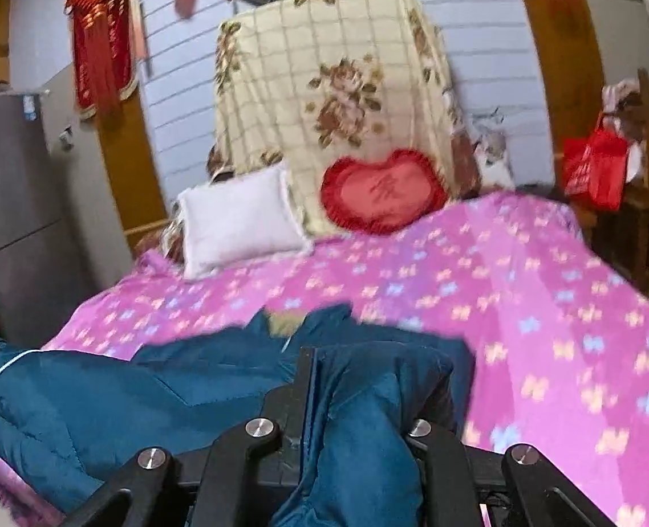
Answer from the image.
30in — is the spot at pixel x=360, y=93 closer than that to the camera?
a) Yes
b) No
b
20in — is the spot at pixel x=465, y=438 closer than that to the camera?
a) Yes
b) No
a
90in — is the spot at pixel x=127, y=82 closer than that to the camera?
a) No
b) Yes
b
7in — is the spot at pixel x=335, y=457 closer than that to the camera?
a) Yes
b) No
a
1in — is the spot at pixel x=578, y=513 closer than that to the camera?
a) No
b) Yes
a
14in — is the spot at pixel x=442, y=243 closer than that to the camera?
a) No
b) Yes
a
